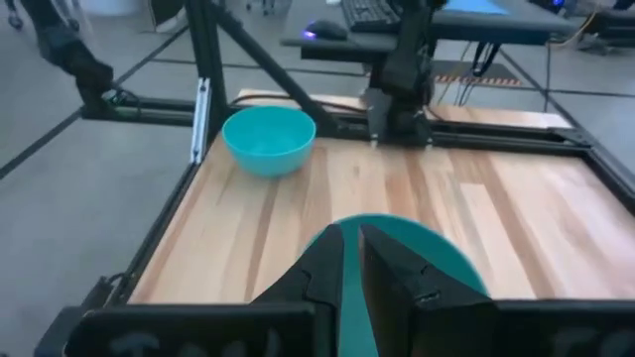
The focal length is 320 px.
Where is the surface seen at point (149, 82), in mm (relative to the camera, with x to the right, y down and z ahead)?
(-1348, -773, 2544)

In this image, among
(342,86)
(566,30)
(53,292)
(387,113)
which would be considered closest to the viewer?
(387,113)

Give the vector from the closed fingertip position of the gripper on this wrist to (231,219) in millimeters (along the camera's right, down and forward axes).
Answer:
(-137, 40, 360)

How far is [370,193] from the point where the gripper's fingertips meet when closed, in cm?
42.3

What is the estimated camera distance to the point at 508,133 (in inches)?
26.11

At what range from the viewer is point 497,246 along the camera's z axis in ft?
1.503

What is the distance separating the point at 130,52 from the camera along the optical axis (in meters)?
2.891

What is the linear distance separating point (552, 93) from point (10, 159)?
409.5cm

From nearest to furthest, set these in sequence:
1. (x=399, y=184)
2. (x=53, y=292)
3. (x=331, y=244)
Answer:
(x=331, y=244), (x=399, y=184), (x=53, y=292)

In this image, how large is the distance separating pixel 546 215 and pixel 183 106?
2.286ft

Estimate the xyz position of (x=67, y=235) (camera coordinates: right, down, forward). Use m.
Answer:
(-1.127, 0.251, 1.430)

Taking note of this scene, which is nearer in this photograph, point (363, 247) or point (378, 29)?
point (363, 247)

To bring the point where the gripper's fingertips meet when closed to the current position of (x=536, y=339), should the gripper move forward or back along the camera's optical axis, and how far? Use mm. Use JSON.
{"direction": "back", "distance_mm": 74}

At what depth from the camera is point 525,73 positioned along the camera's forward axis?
9.985 feet

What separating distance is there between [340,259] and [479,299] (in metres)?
0.031

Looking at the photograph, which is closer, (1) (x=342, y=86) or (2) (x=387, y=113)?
(2) (x=387, y=113)

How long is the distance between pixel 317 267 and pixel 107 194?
1.894 metres

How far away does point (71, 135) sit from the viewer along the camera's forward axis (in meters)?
1.986

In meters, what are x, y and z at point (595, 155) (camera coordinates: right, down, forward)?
(0.535, -0.047, 0.614)

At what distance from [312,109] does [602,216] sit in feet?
1.702

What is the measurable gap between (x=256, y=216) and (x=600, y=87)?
3.954 m

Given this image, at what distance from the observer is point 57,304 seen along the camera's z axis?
119.8cm

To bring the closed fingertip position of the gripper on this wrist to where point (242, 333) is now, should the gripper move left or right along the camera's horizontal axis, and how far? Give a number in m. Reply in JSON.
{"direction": "left", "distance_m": 0.019}

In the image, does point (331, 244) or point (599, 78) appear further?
point (599, 78)

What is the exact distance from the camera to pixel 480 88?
2.860m

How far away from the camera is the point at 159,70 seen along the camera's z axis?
270.2cm

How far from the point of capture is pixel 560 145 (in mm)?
635
